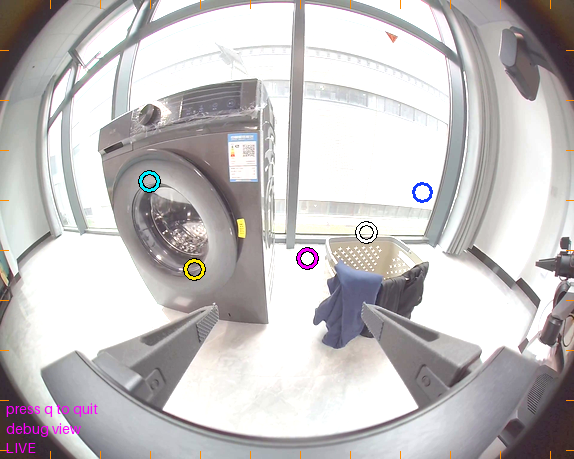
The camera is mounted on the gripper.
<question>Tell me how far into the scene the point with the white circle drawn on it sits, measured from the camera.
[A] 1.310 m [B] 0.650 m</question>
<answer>[A] 1.310 m</answer>
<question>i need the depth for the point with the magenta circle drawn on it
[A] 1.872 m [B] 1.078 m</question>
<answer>[B] 1.078 m</answer>
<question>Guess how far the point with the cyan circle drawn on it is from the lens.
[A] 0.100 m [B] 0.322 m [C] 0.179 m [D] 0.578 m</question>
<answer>[B] 0.322 m</answer>
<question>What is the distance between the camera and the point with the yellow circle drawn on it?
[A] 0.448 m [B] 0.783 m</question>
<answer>[A] 0.448 m</answer>
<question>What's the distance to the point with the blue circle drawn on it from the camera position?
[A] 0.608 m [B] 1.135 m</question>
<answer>[B] 1.135 m</answer>
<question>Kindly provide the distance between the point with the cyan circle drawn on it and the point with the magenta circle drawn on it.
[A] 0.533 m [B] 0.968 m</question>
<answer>[B] 0.968 m</answer>
